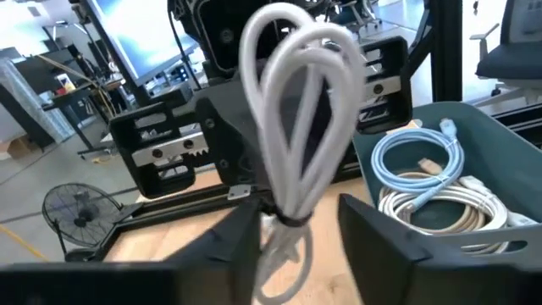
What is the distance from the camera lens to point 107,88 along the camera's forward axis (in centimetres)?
459.0

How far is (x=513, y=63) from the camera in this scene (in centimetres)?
157.9

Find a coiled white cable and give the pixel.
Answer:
[292,127]

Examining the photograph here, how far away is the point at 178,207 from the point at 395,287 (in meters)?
0.626

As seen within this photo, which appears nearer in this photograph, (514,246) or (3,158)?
(514,246)

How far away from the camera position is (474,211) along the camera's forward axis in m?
0.356

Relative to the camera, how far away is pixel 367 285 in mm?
81

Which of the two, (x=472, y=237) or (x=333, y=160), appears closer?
(x=333, y=160)

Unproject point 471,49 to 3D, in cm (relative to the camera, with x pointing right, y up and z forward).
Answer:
(151.3, 80.7, 207.2)

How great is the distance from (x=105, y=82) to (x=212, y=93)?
5479 millimetres

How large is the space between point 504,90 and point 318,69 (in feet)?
8.451

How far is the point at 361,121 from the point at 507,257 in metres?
0.211

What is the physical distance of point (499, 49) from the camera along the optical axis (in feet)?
5.585

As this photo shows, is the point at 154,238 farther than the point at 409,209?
Yes

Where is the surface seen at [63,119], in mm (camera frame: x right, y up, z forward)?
(-3635, 612, 4693)

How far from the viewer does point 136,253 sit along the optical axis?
55.8 centimetres

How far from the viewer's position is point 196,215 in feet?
1.987

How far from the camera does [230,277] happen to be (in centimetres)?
6.1
